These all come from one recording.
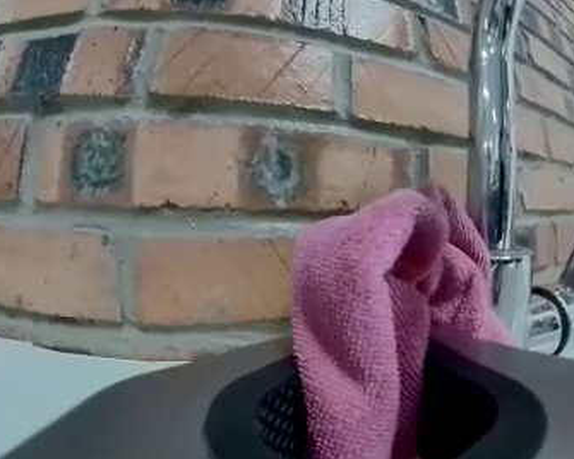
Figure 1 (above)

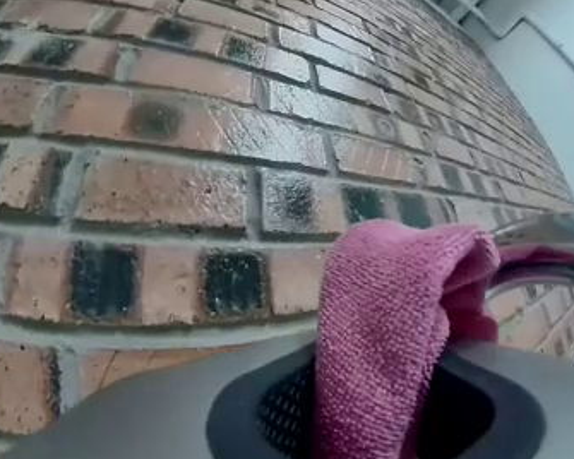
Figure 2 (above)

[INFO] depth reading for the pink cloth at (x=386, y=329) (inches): 2.6
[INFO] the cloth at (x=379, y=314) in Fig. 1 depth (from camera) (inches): 2.6
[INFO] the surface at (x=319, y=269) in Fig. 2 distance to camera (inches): 7.7
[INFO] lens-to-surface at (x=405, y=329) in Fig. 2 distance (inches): 2.5
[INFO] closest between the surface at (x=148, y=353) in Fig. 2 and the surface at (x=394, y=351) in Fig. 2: surface at (x=394, y=351) in Fig. 2
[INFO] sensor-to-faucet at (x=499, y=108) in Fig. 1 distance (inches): 3.1
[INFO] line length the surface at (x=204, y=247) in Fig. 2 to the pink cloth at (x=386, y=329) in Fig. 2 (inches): 5.4
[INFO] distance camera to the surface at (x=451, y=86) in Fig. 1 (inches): 6.3
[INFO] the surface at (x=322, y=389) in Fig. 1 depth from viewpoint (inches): 2.8
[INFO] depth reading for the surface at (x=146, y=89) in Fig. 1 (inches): 5.3
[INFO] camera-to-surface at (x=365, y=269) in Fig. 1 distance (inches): 2.7
